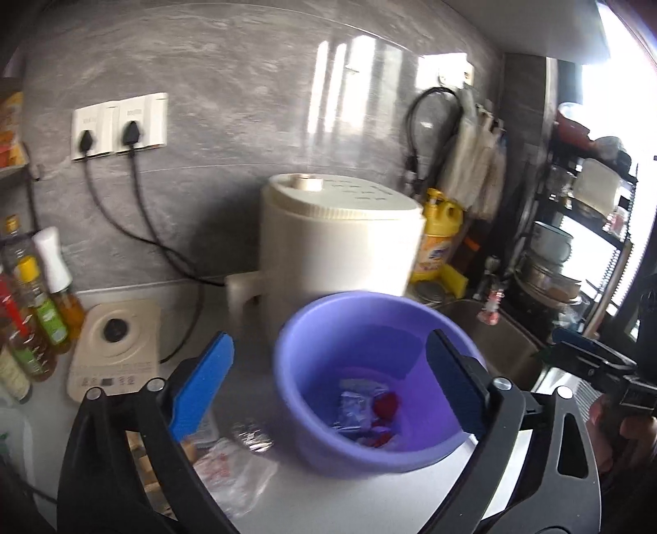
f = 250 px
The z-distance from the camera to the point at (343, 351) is 30.3 centimeters.
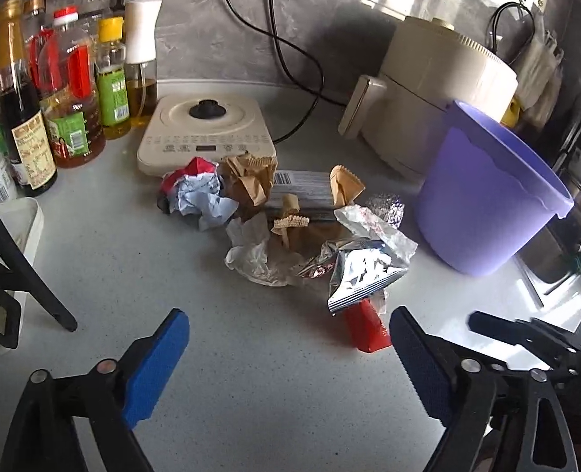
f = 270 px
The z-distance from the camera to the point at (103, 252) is 21.1 centimeters.
